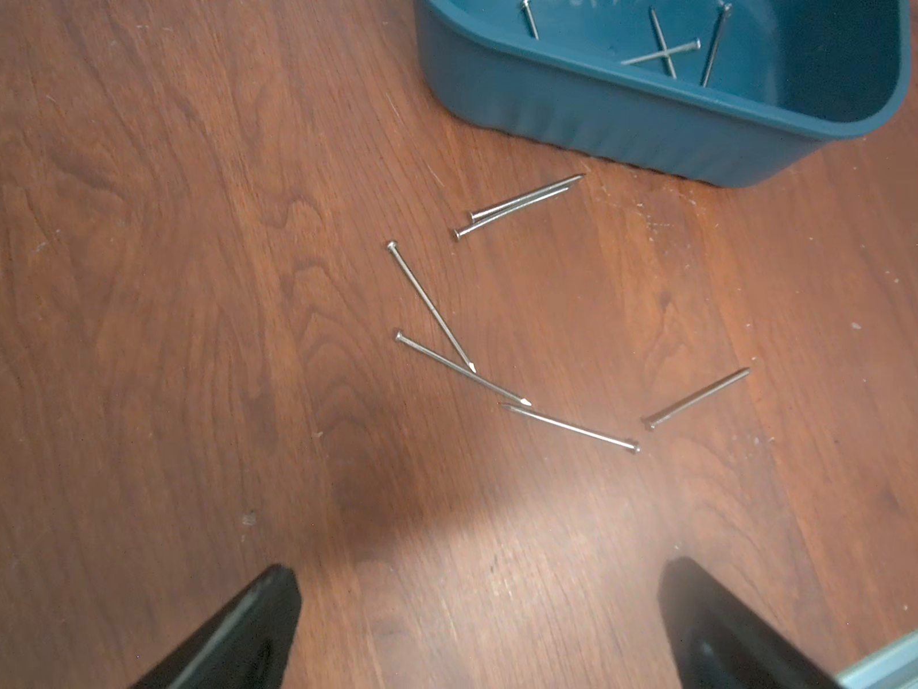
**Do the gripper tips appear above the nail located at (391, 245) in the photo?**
Nope.

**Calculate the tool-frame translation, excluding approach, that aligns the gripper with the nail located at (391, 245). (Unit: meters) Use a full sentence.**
In the gripper's frame, pointing the fingers straight at the nail located at (391, 245) calls for a shift of 0.05 meters to the left and 0.04 meters up.

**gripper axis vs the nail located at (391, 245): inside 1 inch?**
nope

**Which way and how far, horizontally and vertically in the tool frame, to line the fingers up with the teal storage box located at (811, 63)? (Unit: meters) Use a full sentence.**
The alignment correction needed for the teal storage box located at (811, 63) in the tool frame is 0.19 meters to the right and 0.13 meters up.

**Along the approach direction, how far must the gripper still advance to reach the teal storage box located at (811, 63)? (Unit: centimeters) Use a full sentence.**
The along-axis distance from the fingertips to the teal storage box located at (811, 63) works out to 21 centimeters.

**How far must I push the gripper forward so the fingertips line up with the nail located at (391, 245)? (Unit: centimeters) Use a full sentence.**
Along the gripper's pointing direction, the nail located at (391, 245) lies ahead of the fingertips by 14 centimeters.

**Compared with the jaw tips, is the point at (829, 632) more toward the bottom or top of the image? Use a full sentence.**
The point at (829, 632) is nearer the bottom of the image than the jaw tips.

